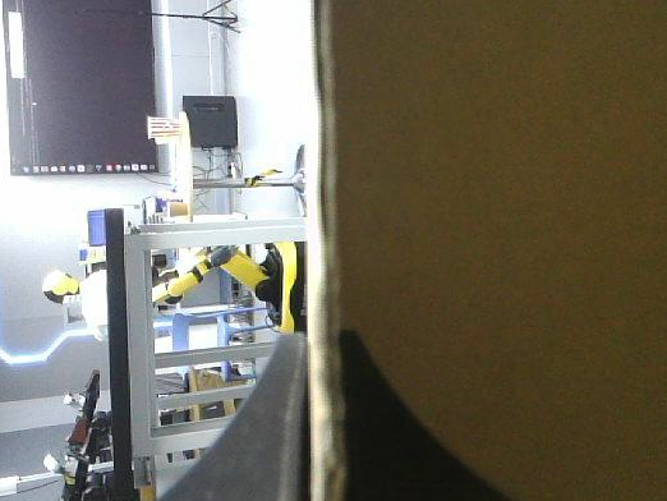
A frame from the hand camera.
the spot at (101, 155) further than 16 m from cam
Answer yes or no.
no

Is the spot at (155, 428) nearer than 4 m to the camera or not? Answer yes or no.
yes

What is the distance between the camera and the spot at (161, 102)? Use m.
6.52

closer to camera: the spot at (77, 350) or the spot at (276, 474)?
spot at (276, 474)

